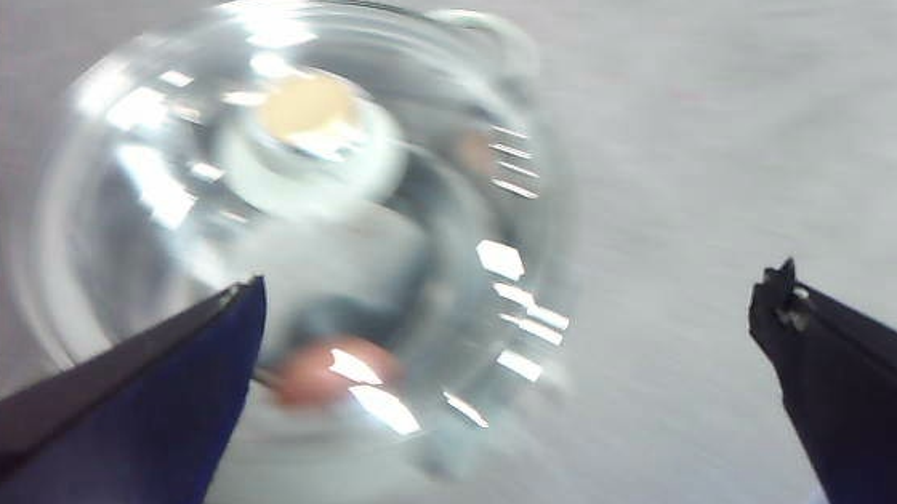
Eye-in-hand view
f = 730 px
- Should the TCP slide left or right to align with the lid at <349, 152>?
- The lid at <349, 152>? left.
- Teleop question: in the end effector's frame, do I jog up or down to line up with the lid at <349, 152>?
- Move the gripper down.
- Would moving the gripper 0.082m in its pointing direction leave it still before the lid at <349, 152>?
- yes
